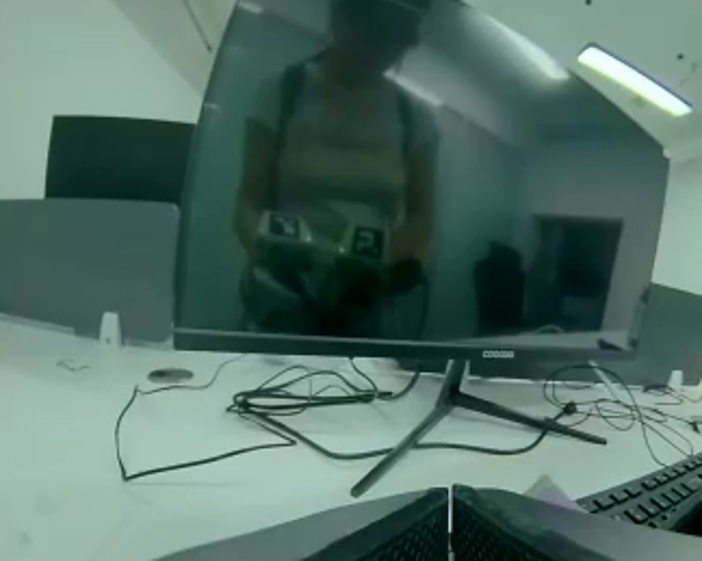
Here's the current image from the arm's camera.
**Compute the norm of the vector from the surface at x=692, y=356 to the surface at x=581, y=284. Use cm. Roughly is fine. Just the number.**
56

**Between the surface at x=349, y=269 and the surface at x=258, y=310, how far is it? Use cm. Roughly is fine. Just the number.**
8

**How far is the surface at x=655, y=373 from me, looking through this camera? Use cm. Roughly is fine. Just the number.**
51

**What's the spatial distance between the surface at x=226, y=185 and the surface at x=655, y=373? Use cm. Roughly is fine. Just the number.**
86

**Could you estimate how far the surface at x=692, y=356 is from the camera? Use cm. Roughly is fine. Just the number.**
50

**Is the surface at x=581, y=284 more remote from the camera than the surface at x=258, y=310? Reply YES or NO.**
YES.

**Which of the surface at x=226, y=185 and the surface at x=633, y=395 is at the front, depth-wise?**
surface at x=226, y=185

